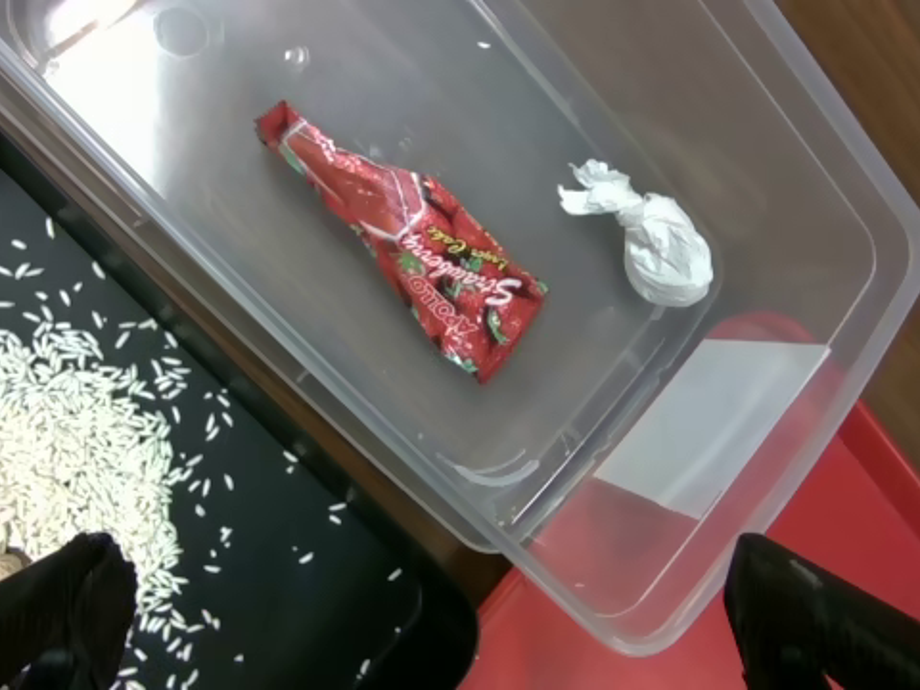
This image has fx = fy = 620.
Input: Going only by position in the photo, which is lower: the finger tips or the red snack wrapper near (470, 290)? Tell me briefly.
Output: In the photo, the finger tips appear lower than the red snack wrapper near (470, 290).
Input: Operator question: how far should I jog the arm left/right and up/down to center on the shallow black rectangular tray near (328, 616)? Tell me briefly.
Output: Slide 4.0 centimeters left and 13.5 centimeters down.
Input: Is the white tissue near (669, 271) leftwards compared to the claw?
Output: no
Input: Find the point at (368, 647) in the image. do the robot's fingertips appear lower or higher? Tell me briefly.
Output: The robot's fingertips are higher in the image.
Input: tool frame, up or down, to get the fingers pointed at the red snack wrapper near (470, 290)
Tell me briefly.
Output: Move down.
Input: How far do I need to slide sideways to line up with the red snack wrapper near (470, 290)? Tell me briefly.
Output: Should be 1.7 centimeters right.
